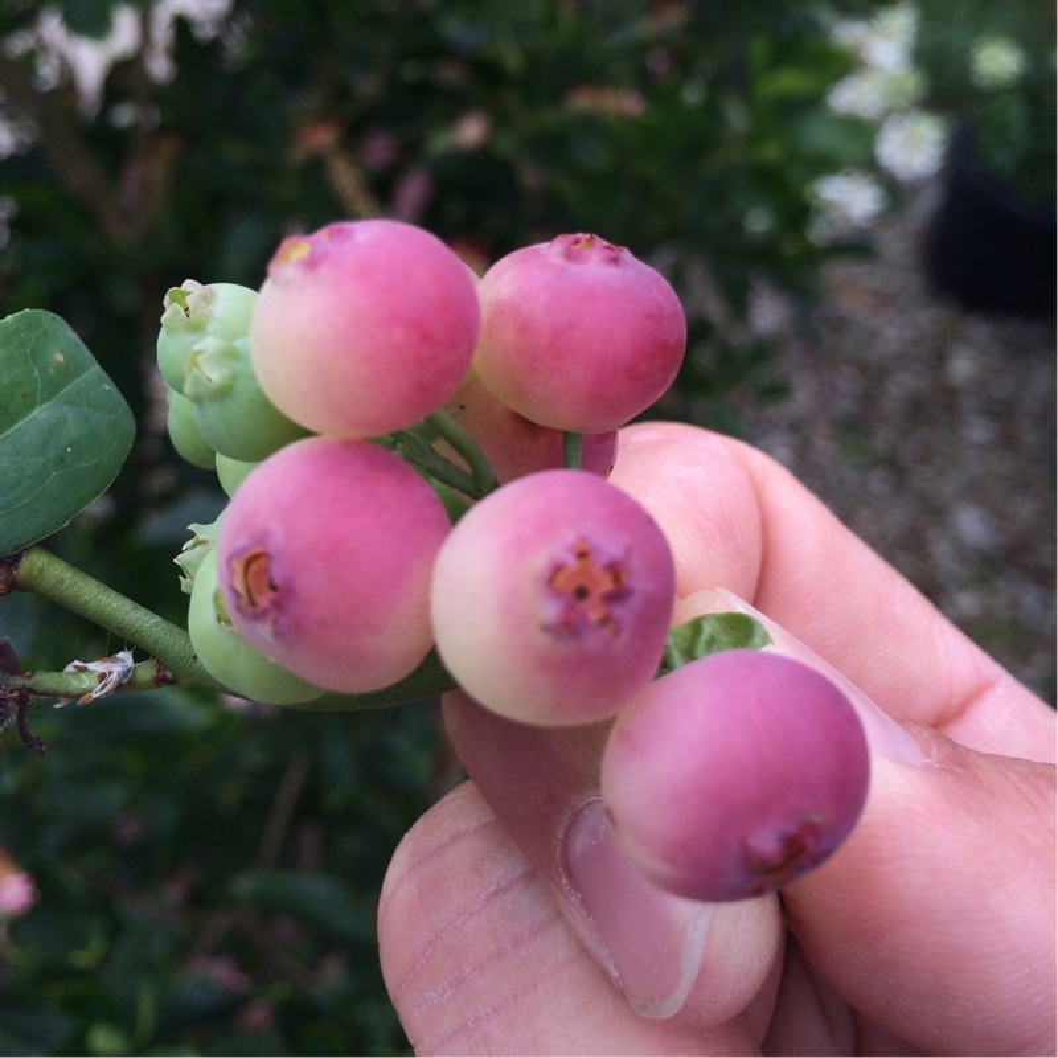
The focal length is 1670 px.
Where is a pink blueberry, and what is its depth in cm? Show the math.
Position in the image: (734, 774)
Edges: (615, 827), (858, 721)
Apparent size = √((858 − 615)² + (827 − 721)²) = 265 px
Real size ≈ 1.5 cm
Distance from the camera = focal length × real size / apparent size = 1670 × 1.5 / 265 = 9.5 cm
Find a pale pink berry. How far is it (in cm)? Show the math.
Position in the image: (553, 599)
Edges: (519, 718), (590, 475)
Apparent size = √((590 − 519)² + (718 − 475)²) = 253 px
Real size ≈ 1.4 cm
Distance from the camera = focal length × real size / apparent size = 1670 × 1.4 / 253 = 9.2 cm
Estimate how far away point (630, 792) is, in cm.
9.4
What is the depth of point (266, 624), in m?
0.09
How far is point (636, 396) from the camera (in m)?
0.10
